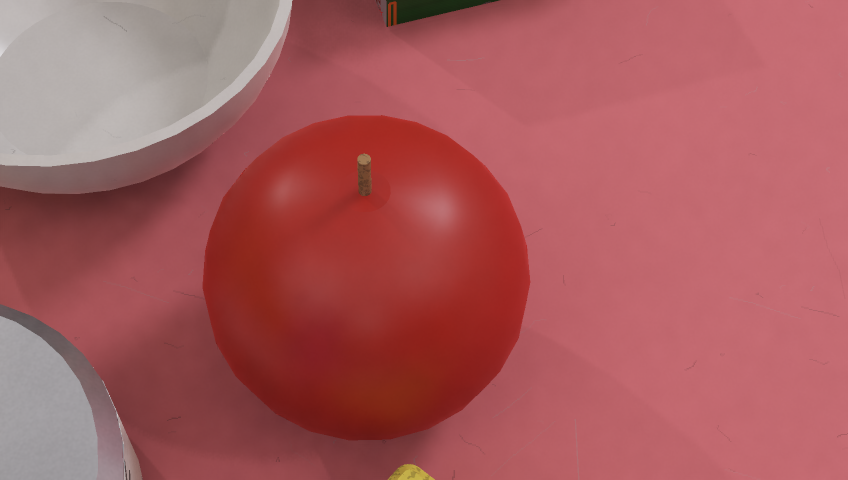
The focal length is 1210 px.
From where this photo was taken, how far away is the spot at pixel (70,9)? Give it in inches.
Approximately 13.2 inches.
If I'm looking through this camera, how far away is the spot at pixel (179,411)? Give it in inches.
Approximately 10.8 inches.
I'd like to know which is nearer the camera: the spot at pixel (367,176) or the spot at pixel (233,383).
The spot at pixel (367,176).
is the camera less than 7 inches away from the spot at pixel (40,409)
No.
